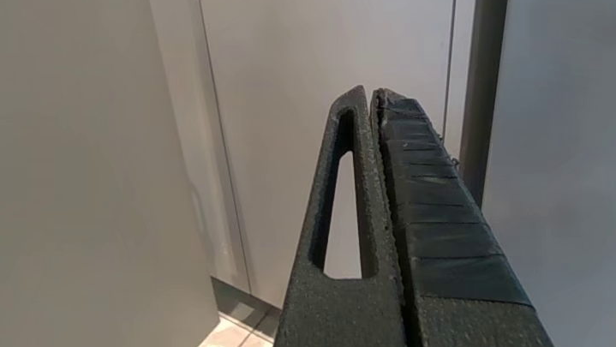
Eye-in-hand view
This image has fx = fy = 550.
1. Looking at this photo, what's the depth of point (243, 305), in cm?
It's roughly 105.0 centimetres from the lens.
2. When you look at this photo, can you tell me which of the two, point (109, 98) or point (581, 162), is positioned farther away from the camera that took it?
Point (109, 98) is the more distant one.
3. is point (36, 33) more distant from the lens than point (579, 44)
True or false?
true
4. Using depth, how far is point (109, 98) from point (510, 17), in cm?
It comes to 41.6 centimetres.
5. Depth estimate for point (510, 17), please. In cm, please.
Roughly 38.9 centimetres from the viewpoint.
6. In this picture, how far from the camera is point (146, 344), in cm?
Maybe 77.1 centimetres.
